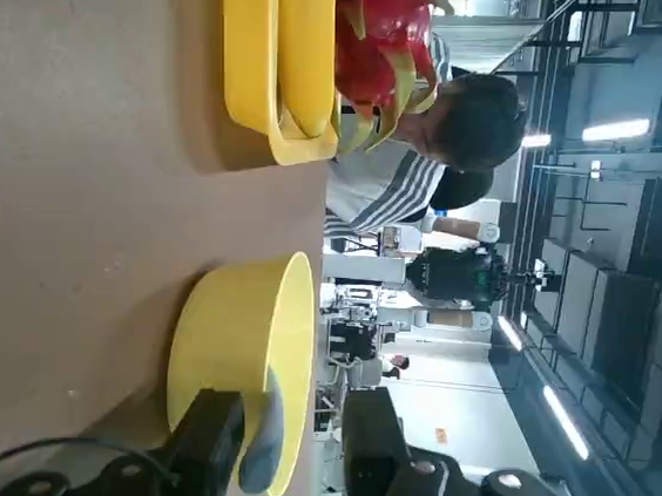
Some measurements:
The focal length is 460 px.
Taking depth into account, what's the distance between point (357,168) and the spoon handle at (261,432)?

about 94.3 cm

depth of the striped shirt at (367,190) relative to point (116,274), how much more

about 91.7 cm

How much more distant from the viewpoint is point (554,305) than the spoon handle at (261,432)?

about 635.3 cm

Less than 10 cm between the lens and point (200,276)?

no

